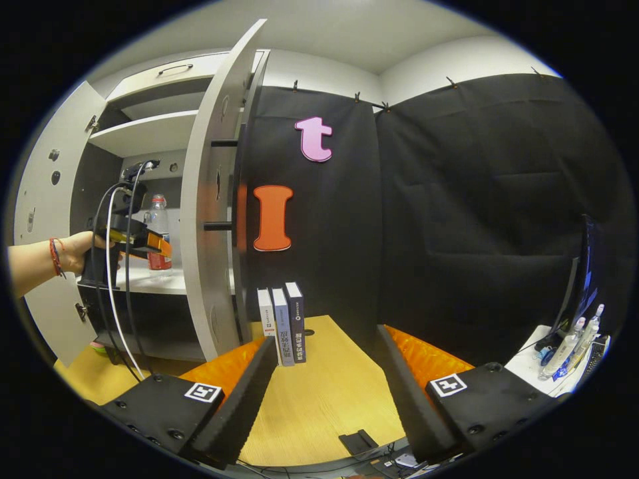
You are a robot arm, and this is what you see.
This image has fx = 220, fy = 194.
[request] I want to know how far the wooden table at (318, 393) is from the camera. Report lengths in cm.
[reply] 44.1cm
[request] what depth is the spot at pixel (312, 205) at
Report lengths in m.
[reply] 1.006m
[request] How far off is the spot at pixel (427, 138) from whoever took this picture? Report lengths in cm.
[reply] 87.4cm
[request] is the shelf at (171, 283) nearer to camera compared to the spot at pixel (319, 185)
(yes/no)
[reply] yes
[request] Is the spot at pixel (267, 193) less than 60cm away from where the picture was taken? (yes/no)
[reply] no
